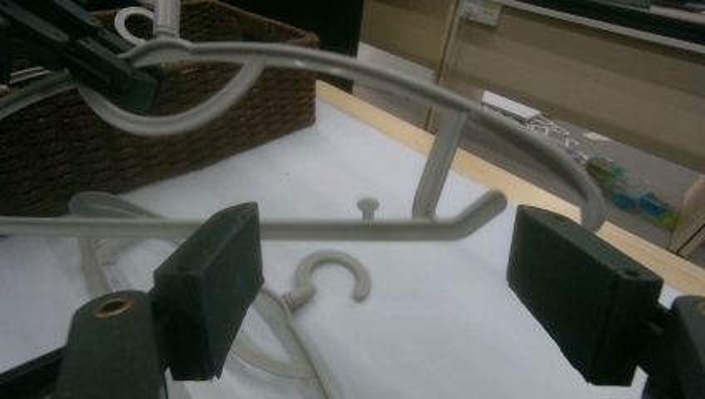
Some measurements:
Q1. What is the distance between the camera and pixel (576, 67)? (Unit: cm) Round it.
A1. 138 cm

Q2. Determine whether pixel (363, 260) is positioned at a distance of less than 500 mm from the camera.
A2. yes

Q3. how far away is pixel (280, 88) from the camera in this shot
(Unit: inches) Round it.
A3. 18 in

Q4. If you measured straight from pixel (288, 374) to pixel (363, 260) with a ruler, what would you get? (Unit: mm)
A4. 129 mm

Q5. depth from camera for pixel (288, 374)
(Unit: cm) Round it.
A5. 24 cm

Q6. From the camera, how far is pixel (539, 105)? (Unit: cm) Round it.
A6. 154 cm

